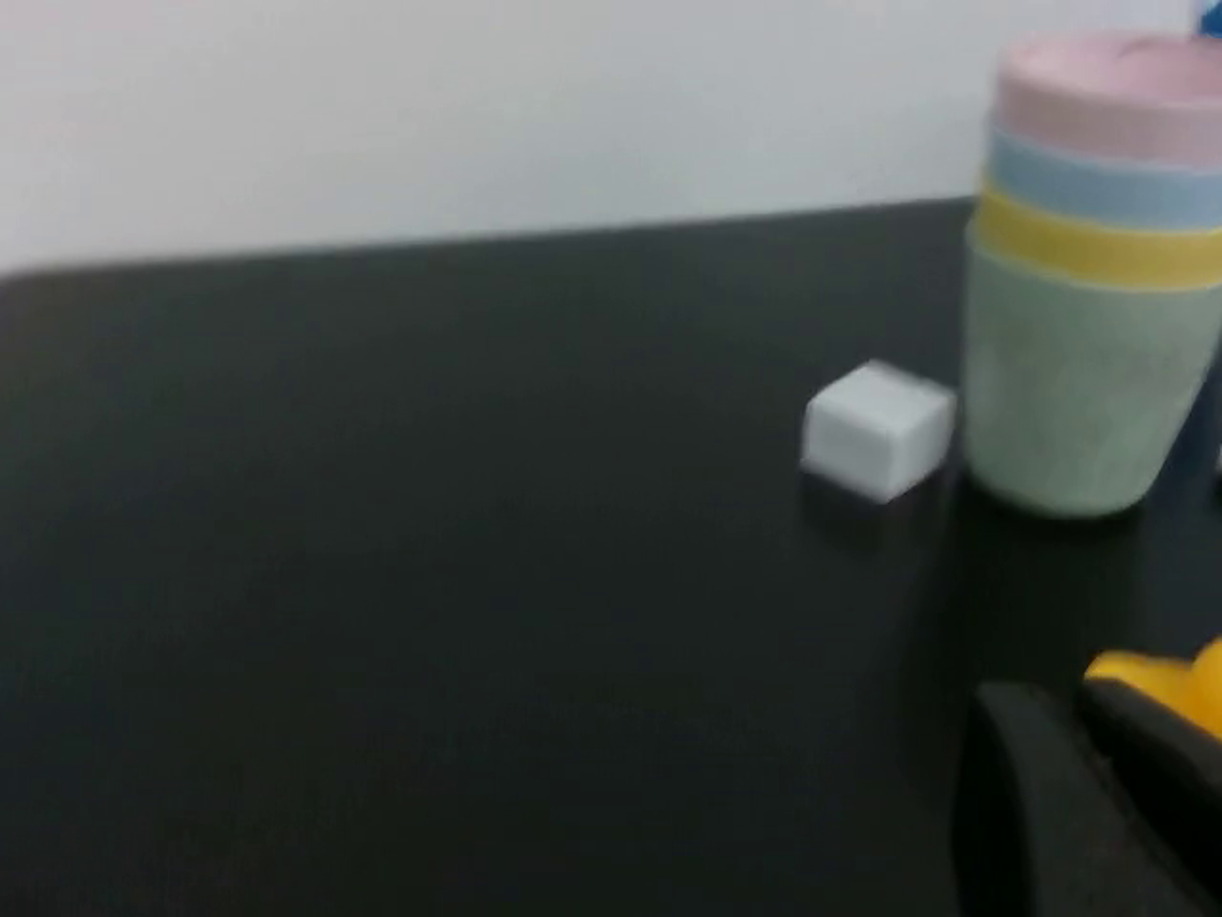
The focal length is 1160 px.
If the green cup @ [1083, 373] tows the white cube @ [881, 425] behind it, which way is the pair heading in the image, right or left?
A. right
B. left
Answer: A. right
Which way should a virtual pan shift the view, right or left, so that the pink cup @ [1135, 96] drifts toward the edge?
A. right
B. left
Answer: B. left
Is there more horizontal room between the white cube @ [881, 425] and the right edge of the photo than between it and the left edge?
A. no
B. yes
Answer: A. no
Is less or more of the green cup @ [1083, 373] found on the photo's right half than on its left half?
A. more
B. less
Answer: A. more
